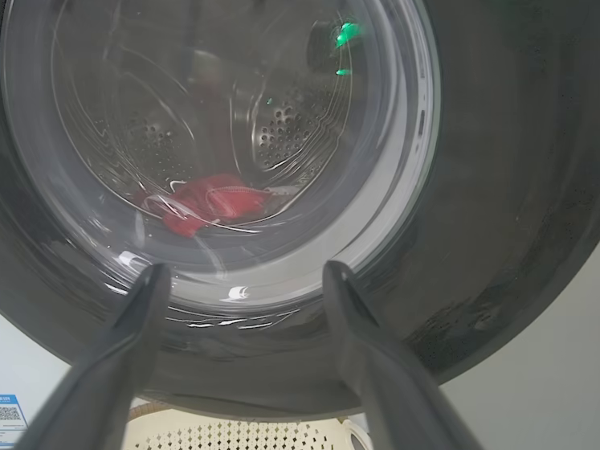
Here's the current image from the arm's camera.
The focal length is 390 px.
Question: What is the distance between the camera and the clothes at column 210, row 204 (inches)? Reply in plain English.
Answer: Around 17 inches.

Question: Find the depth of the surface at column 520, row 413. Measure in inches. Reply in plain English.
Answer: Looks like 27 inches.

Question: Give me the range from the camera to the surface at column 341, row 67. Measure in inches. Reply in plain English.
Answer: Roughly 14 inches.

Question: checking depth order, the surface at column 89, row 165 or the surface at column 535, row 409 nearer the camera? Reply in plain English.
Answer: The surface at column 89, row 165 is closest.

Question: Looking at this photo, what's the depth of the surface at column 127, row 91 (inches)? Reply in plain English.
Answer: Close to 14 inches.

Question: How far does the surface at column 67, row 230 lie from the point of view of this shot (inches)? Reply in plain English.
Answer: Its depth is about 13 inches.

Question: Less than 7.2 inches between the lens and the surface at column 236, row 33? Yes or no?
Answer: no

Question: What's the length of the vector from the clothes at column 210, row 204 to the surface at column 520, row 413 (inches)? Reply in plain English.
Answer: approx 25 inches

